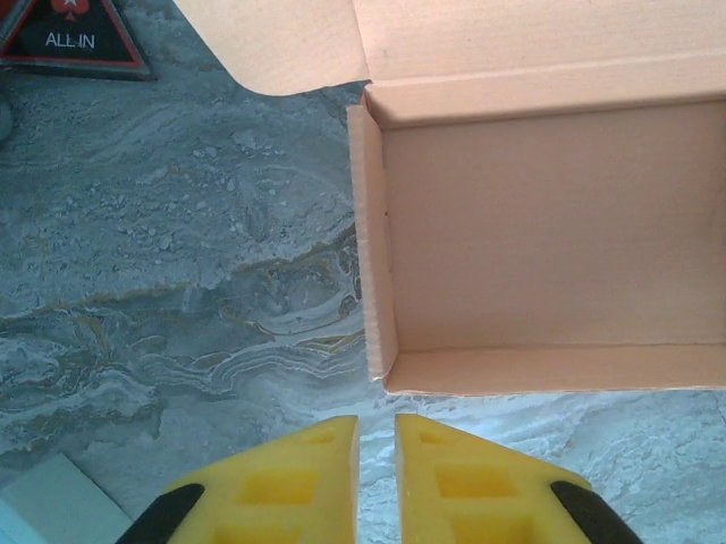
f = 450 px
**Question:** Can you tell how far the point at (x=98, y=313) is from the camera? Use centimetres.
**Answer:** 19.5 cm.

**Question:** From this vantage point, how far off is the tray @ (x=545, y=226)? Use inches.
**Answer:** 7.5 in.

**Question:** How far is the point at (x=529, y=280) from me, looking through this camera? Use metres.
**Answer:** 0.193 m.

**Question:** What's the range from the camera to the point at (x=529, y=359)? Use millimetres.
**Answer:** 186 mm.

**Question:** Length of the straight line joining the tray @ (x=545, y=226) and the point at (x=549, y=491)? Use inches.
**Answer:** 5.9 in.

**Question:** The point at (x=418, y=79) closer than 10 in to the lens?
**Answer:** Yes.

